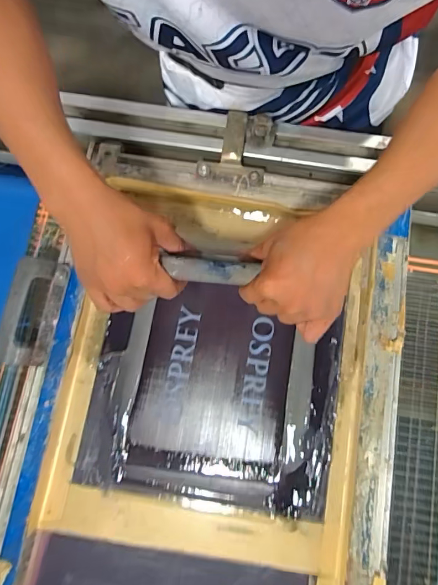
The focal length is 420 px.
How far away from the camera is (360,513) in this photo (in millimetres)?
421

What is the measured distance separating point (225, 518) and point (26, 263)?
337 mm

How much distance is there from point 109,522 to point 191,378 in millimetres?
163

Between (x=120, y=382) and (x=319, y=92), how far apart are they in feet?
1.28

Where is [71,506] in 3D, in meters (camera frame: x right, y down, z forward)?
(-0.148, 0.217, 0.479)

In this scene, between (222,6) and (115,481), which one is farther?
(115,481)

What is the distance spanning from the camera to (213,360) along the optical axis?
47.9cm

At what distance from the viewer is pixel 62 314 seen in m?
0.48

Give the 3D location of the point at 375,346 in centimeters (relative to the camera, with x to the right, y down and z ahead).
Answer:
(16.9, 5.4, 43.7)

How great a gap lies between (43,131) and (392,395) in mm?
408

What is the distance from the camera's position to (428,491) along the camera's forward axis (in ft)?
1.44

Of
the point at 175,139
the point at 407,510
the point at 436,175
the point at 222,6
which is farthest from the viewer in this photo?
the point at 175,139

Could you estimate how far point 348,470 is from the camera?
0.45 meters

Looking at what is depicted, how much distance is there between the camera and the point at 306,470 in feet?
1.48

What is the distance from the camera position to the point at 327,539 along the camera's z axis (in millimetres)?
443

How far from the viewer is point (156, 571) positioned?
0.46 m

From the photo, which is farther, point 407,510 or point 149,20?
point 407,510

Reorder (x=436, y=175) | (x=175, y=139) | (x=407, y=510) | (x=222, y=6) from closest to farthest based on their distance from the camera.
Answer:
(x=222, y=6)
(x=436, y=175)
(x=407, y=510)
(x=175, y=139)

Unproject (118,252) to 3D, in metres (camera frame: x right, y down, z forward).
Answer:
(-0.081, -0.036, 0.353)

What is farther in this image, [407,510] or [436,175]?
[407,510]

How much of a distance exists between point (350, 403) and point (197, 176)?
30.7 cm

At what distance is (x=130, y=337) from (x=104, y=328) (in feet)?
0.11

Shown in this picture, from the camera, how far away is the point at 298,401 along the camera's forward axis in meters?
0.46
